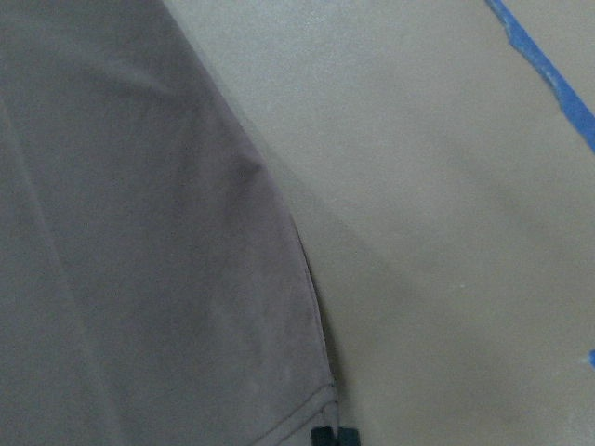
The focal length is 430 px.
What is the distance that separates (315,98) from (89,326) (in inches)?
6.71

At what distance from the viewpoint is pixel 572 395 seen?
0.185 meters

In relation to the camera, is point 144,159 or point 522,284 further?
point 144,159

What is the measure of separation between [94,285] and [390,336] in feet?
0.517

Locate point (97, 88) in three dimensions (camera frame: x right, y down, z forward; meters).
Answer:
(-0.116, -0.077, 0.248)

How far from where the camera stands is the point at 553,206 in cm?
19.6

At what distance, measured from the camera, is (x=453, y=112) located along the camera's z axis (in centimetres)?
21.0

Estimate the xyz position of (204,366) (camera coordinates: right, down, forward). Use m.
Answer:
(-0.047, 0.073, 0.215)

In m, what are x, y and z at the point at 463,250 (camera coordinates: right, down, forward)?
(0.077, 0.013, 0.201)

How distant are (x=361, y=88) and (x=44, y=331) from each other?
214mm

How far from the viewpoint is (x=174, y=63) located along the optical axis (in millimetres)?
241

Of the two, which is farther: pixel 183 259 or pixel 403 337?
pixel 183 259

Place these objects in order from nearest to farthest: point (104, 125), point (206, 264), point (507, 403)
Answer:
point (507, 403) < point (206, 264) < point (104, 125)

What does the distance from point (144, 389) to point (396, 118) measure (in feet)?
0.616

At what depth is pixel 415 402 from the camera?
0.644 feet

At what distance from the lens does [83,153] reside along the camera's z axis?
244 millimetres

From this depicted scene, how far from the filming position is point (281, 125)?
0.739 ft

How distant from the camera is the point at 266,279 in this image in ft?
0.707

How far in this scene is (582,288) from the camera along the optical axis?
0.190 metres

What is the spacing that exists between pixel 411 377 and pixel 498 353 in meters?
0.040

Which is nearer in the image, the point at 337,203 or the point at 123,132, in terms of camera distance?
the point at 337,203

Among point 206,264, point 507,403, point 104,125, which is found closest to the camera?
point 507,403

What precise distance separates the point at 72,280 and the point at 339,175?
155 millimetres
